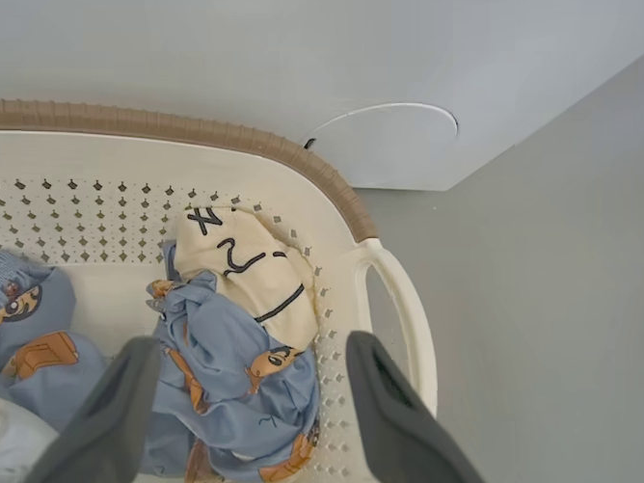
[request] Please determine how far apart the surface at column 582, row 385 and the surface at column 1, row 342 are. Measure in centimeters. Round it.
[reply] 44 cm
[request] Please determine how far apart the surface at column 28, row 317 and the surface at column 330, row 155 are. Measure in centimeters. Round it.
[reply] 20 cm
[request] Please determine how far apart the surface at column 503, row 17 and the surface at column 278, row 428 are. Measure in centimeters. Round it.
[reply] 21 cm
